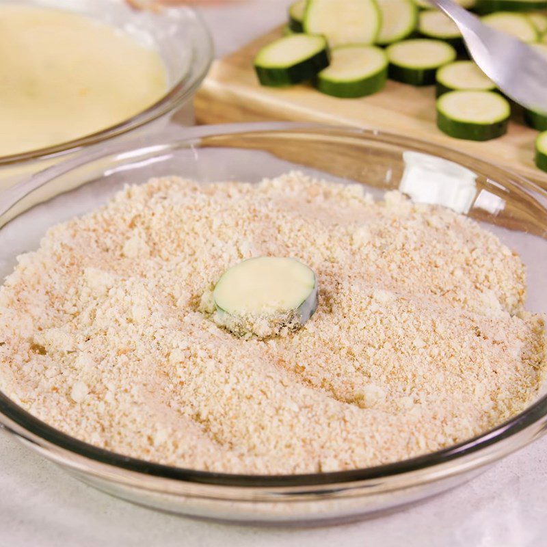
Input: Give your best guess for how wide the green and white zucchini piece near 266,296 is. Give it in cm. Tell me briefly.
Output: Around 4.4 cm across.
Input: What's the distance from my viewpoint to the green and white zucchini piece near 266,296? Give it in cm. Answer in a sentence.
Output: The depth is 54.1 cm.
